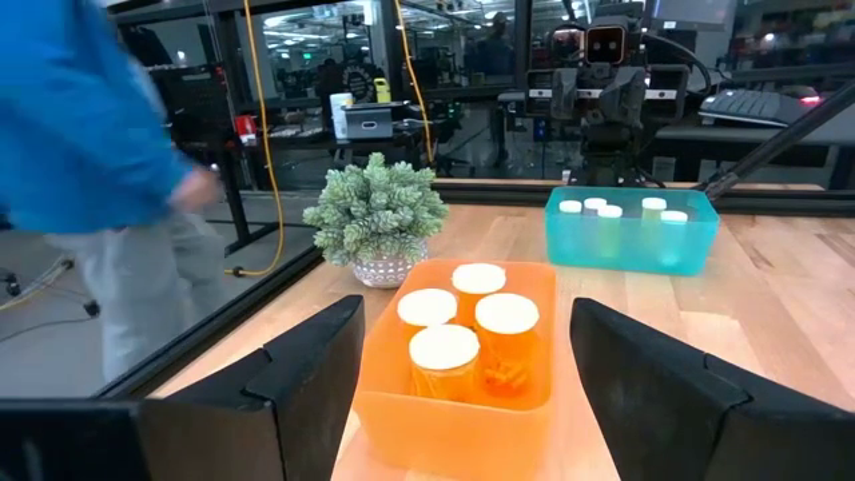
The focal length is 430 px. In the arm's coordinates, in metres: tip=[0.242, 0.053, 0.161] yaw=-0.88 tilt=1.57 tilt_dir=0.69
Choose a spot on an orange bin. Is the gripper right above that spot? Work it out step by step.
Orange bin: pixel (473, 441)
Going straight down, the gripper lands: below the image
Offset right in the image ~ 0.008 m
Offset up in the image ~ 0.098 m
Image right, in the arm's axes = (cos(yaw), sin(yaw)) = (cos(-0.88), sin(-0.88)) = (0.637, -0.771)
Image up, in the arm's axes = (-sin(yaw), cos(yaw)) = (0.771, 0.637)
Move = offset right * image right + offset up * image up = 0.008 * (0.637, -0.771) + 0.098 * (0.771, 0.637) = (0.081, 0.056) m
Goal = tip + move = (0.242, 0.053) + (0.081, 0.056) = (0.323, 0.109) m
Length of the move = sqrt(0.081**2 + 0.056**2) = 0.098 m
Lined up (within 0.02 m)? 0.098 >= 0.02, so no
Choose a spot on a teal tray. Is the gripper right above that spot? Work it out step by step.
Teal tray: pixel (631, 242)
Going straight down, the gripper lands: below the image
Offset right in the image ~ 0.208 m
Offset up in the image ~ 0.358 m
Image right, in the arm's axes = (cos(yaw), sin(yaw)) = (cos(-0.88), sin(-0.88)) = (0.637, -0.771)
Image up, in the arm's axes = (-sin(yaw), cos(yaw)) = (0.771, 0.637)
Move = offset right * image right + offset up * image up = 0.208 * (0.637, -0.771) + 0.358 * (0.771, 0.637) = (0.409, 0.068) m
Goal = tip + move = (0.242, 0.053) + (0.409, 0.068) = (0.651, 0.121) m
Length of the move = sqrt(0.409**2 + 0.068**2) = 0.415 m
Lined up (within 0.02 m)? 0.415 >= 0.02, so no
